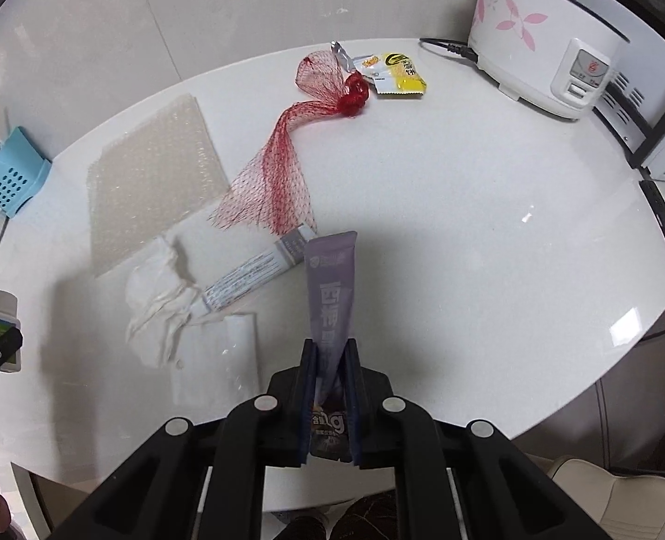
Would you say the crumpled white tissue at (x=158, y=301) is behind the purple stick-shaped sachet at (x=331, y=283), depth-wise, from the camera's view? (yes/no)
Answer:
Yes
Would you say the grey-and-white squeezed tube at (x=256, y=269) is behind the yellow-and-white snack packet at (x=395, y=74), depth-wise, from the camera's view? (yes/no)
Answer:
No
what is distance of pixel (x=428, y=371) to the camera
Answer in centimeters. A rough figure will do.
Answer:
18 centimeters from the camera.
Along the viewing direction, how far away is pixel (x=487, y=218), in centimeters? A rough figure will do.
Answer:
That's 22 centimeters.
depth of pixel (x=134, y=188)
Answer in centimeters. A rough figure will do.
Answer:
Roughly 26 centimeters.
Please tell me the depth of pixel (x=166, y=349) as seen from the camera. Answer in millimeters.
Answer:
Roughly 177 millimeters.
